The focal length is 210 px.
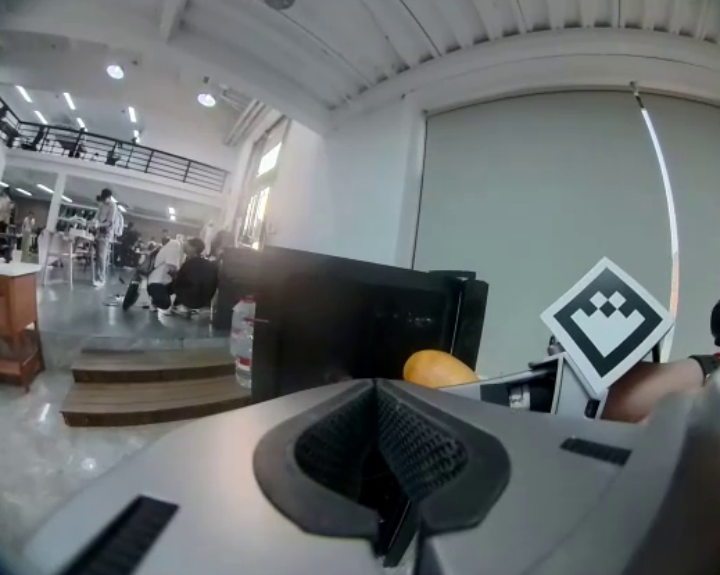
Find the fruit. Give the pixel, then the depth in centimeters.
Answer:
[439,372], 19.8 centimeters

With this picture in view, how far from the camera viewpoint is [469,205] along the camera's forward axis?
1.41 m

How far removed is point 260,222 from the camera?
13.243 ft

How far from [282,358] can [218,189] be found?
275.05 inches

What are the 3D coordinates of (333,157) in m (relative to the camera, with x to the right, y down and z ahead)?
(-0.324, -1.513, 2.195)

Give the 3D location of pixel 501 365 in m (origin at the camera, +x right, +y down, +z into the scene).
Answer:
(0.966, 0.549, 1.230)

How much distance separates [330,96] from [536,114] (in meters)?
2.17

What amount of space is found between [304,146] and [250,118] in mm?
3900

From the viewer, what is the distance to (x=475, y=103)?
4.364 ft

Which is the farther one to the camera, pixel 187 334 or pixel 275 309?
pixel 187 334

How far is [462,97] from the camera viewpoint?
1.34 meters

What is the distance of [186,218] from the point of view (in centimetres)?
470.4

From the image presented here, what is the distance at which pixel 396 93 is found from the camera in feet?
5.25

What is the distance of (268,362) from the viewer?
0.33 meters

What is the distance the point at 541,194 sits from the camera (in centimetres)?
106.0

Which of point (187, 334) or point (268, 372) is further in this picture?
point (187, 334)

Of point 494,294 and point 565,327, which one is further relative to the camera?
point 494,294

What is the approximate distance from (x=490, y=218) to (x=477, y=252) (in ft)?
0.90
